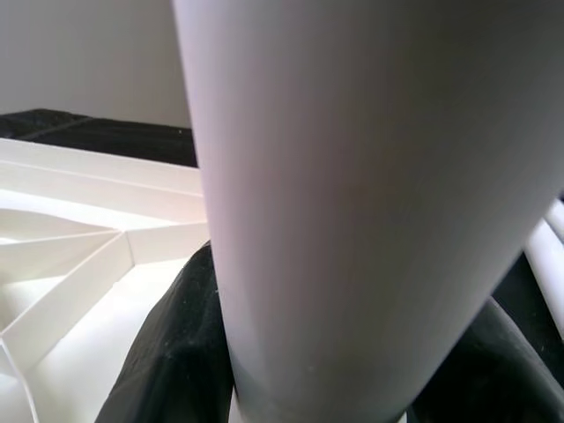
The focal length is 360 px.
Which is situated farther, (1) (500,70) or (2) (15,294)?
(2) (15,294)

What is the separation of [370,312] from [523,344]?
3.2 cm

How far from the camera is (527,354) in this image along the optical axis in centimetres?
6.2

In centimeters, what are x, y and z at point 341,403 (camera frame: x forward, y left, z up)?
(5.8, -1.0, -3.2)

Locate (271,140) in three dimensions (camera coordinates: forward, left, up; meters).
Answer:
(0.043, 0.001, 0.008)

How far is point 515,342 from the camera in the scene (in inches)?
2.48

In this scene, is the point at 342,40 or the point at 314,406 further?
the point at 314,406

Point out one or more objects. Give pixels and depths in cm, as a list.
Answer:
- tilted leg (352, 176): 4.3 cm

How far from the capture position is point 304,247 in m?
0.05

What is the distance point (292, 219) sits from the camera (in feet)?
0.16

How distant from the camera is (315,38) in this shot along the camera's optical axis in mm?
36

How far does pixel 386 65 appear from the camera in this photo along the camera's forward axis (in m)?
0.04

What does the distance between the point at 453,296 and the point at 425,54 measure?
0.123 feet

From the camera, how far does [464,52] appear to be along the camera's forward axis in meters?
0.04

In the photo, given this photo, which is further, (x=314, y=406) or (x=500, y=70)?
(x=314, y=406)

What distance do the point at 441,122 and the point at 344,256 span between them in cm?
2.1

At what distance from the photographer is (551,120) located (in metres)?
0.04
